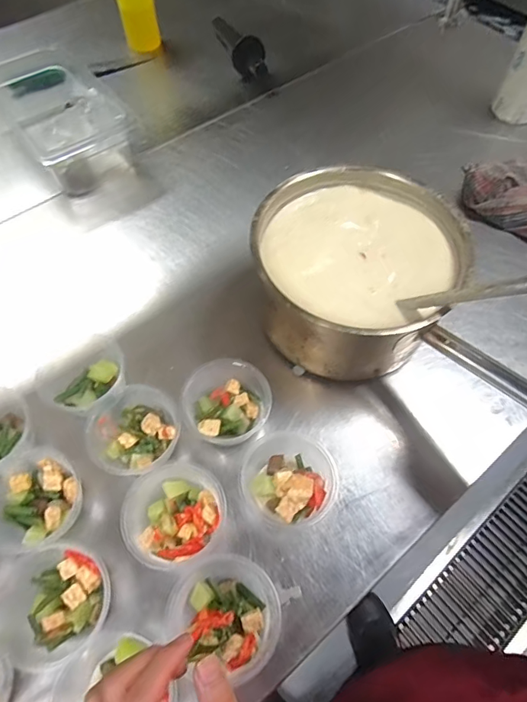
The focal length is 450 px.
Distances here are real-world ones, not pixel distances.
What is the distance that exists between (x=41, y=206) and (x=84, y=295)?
23.0 cm

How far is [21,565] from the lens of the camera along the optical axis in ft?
1.652

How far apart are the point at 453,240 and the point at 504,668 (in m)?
0.463

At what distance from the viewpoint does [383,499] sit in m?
0.514

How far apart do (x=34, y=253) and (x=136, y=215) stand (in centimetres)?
17.2

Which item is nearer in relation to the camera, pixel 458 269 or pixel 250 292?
pixel 458 269

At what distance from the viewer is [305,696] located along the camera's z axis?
1.129 meters

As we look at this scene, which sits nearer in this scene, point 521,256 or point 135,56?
point 521,256

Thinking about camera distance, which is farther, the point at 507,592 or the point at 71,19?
the point at 507,592

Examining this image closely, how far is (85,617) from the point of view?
0.435 metres

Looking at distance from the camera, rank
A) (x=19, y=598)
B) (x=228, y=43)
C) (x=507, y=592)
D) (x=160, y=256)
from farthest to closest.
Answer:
1. (x=507, y=592)
2. (x=228, y=43)
3. (x=160, y=256)
4. (x=19, y=598)

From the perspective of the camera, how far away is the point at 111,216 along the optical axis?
29.64 inches

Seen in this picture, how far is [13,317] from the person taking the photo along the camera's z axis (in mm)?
653

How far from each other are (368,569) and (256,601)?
12.3cm

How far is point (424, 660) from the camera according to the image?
19.17 inches

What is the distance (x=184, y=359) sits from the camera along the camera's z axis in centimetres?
60.2

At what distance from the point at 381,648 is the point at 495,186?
1.096m

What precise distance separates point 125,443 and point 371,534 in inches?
11.53

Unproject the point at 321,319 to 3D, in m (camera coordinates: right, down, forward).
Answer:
(0.062, -0.033, 0.473)

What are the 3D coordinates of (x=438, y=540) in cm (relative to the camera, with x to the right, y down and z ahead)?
(50.3, 54.4, 128.9)

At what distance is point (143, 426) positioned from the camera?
511mm

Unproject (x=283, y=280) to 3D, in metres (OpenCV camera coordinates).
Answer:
(0.023, -0.080, 0.513)

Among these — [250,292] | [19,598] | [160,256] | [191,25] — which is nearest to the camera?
[19,598]
